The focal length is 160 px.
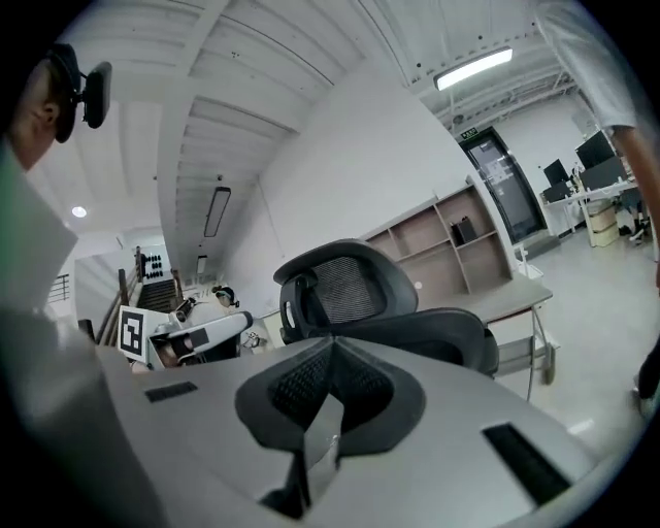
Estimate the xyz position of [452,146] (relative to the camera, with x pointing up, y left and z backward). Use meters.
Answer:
(0.769, -0.797, -0.741)

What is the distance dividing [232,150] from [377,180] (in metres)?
1.767

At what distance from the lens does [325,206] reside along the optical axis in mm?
1466

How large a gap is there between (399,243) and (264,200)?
6.521 feet

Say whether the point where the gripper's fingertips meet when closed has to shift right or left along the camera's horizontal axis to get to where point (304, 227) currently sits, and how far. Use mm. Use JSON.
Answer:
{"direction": "left", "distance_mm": 298}

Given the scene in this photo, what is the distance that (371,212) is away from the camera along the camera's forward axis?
1.196 m

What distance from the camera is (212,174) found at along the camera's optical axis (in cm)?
164.0

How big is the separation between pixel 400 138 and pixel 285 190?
1404 millimetres

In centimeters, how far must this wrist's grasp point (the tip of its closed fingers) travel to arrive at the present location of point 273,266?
224.2

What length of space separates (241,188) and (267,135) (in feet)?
3.246

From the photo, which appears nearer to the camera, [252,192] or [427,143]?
[427,143]

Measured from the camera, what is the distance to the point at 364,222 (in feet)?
4.095

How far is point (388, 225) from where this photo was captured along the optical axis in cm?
110.1

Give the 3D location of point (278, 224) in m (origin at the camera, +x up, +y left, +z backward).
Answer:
(0.504, 0.707, -1.972)

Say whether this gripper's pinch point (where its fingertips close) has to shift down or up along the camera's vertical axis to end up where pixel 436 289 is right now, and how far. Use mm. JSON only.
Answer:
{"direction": "down", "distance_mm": 139}

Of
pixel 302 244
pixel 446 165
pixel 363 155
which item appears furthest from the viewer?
pixel 302 244

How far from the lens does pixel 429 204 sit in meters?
0.898

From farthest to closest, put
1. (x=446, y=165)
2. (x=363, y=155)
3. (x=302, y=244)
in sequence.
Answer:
(x=302, y=244) > (x=363, y=155) > (x=446, y=165)

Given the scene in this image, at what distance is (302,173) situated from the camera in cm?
159.1

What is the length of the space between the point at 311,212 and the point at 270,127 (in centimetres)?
118.1

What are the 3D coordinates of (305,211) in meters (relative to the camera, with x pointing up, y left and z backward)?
(0.549, 0.290, -1.638)

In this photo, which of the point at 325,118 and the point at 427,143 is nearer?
the point at 427,143

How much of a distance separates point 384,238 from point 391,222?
0.473ft

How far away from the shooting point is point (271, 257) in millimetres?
2189

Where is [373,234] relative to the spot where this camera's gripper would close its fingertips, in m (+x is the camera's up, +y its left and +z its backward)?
(0.272, -0.334, -1.090)

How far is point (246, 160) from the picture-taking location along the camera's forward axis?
1716 millimetres

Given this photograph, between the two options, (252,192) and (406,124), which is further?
(252,192)
